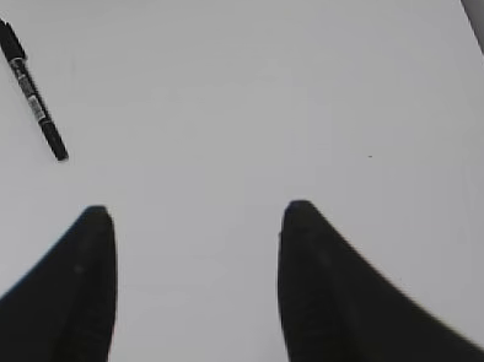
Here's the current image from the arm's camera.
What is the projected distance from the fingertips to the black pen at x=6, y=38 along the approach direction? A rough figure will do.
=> Around 34 cm forward.
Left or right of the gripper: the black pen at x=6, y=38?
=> Pretty sure it's left.
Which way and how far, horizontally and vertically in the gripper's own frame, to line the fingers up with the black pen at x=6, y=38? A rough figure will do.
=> You'd move 14 cm left and 6 cm down.
